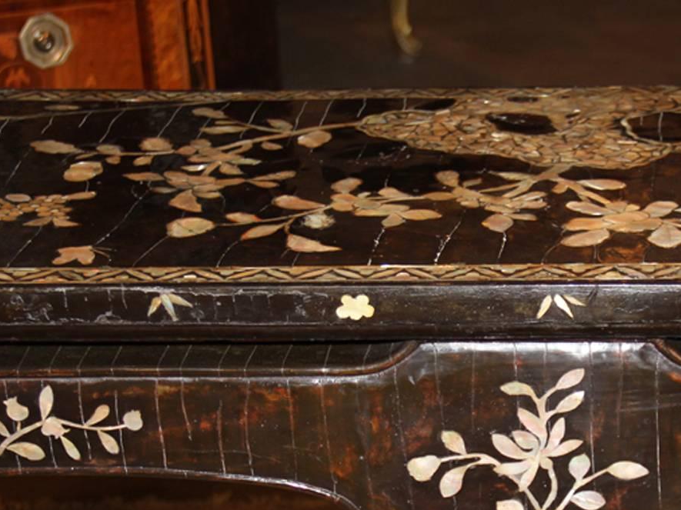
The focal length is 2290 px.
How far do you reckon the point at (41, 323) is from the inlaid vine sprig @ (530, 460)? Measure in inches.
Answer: 11.5 in
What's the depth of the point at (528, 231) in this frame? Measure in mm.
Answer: 1366 mm
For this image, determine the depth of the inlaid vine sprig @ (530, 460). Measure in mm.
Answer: 1337 mm
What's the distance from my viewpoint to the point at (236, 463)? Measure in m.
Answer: 1.355 m
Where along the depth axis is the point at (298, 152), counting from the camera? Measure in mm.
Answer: 1530 mm
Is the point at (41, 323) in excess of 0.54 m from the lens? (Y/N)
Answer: Y
